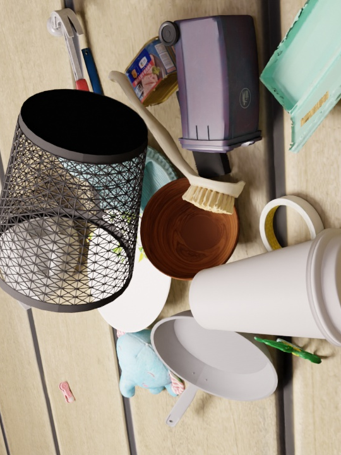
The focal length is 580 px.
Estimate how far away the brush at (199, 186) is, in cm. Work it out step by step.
Opposite edges: (109, 77), (240, 195)
Real size across the line of sight ≈ 24.2 cm
Size in the image = √((240 − 109)² + (195 − 77)²) = 176 px
Distance = focal length × real size / size in the image = 580 × 24.2 / 176 = 79.8 cm
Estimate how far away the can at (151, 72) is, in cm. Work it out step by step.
Opposite edges: (151, 39), (151, 106)
Real size across the line of sight ≈ 9.6 cm
Size in the image = 106 − 39 = 67 px
Distance = focal length × real size / size in the image = 580 × 9.6 / 67 = 83.1 cm
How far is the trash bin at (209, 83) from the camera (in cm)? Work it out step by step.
Opposite edges: (209, 16), (209, 152)
Real size across the line of sight ≈ 17.1 cm
Size in the image = 152 − 16 = 136 px
Distance = focal length × real size / size in the image = 580 × 17.1 / 136 = 72.9 cm
